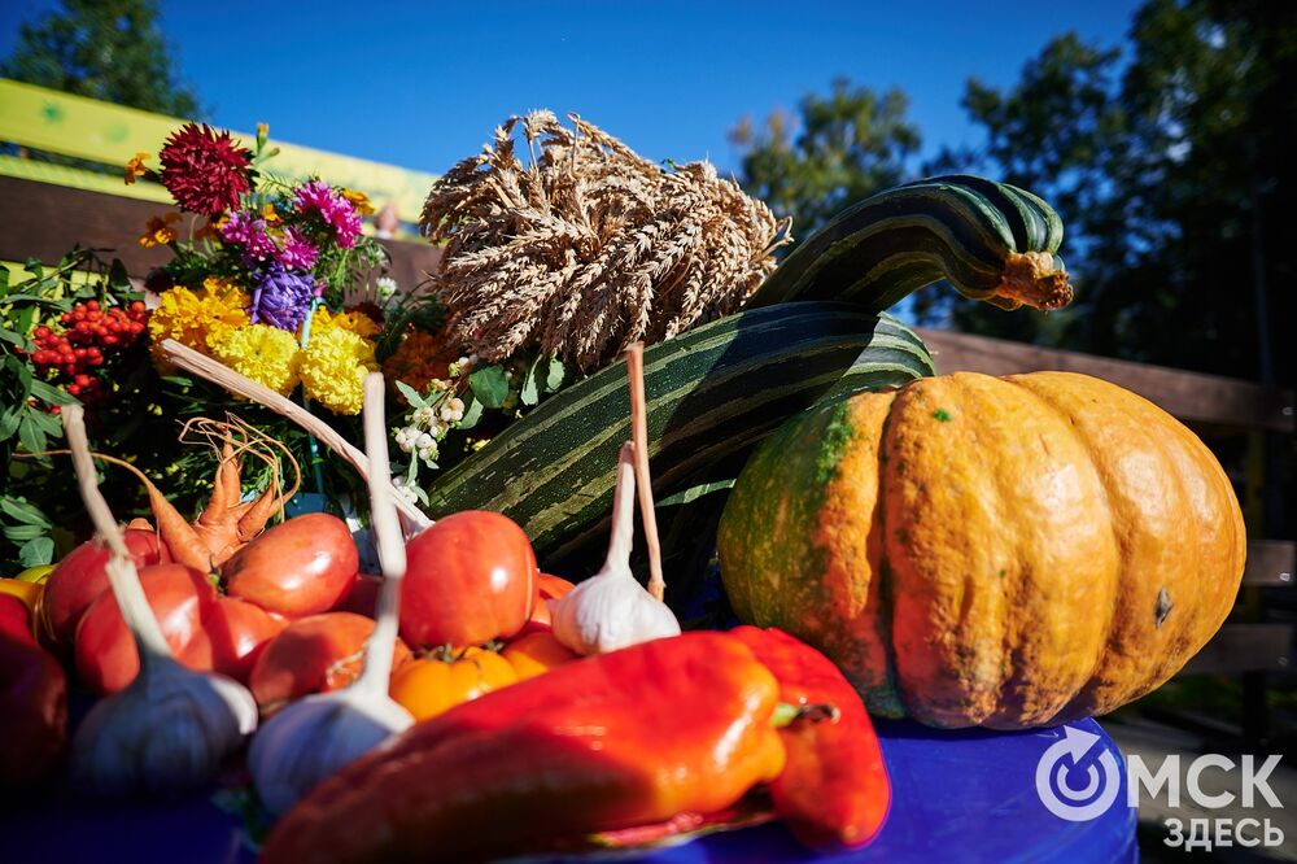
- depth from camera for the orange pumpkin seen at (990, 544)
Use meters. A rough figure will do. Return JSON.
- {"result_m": 0.43}
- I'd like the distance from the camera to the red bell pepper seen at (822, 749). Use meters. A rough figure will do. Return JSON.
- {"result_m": 0.34}
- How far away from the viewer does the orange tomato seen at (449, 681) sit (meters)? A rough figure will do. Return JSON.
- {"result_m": 0.37}
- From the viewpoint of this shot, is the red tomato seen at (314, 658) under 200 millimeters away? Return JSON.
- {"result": false}
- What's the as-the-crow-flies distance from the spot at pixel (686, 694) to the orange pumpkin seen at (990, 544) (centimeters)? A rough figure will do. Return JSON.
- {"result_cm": 19}
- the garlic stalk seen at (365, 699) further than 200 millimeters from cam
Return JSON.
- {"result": true}
